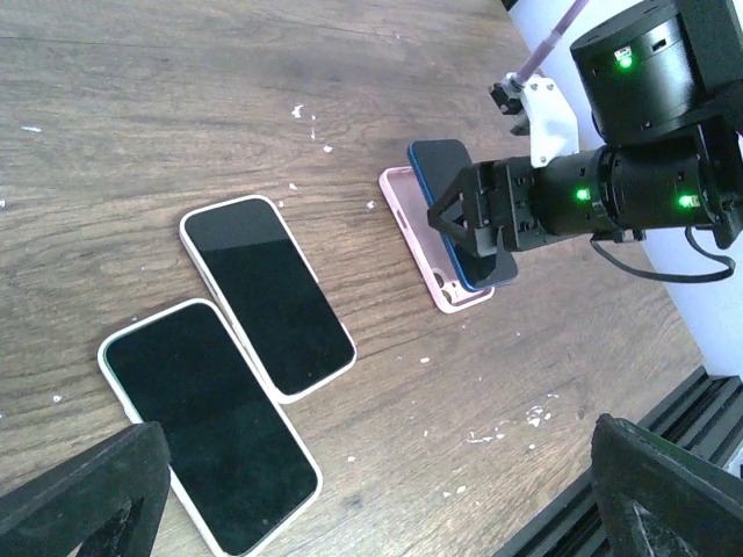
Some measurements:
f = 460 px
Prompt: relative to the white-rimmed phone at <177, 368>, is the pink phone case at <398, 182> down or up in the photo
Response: Up

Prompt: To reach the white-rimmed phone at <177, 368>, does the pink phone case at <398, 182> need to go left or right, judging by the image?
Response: Left

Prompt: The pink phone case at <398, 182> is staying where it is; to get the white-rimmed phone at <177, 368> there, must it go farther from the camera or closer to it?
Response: Farther

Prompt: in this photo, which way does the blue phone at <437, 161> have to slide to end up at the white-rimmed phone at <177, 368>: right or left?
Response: Left

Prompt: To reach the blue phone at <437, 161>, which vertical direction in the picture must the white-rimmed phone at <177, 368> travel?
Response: Up

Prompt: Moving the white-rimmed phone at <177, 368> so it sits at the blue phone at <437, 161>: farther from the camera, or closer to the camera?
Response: Farther

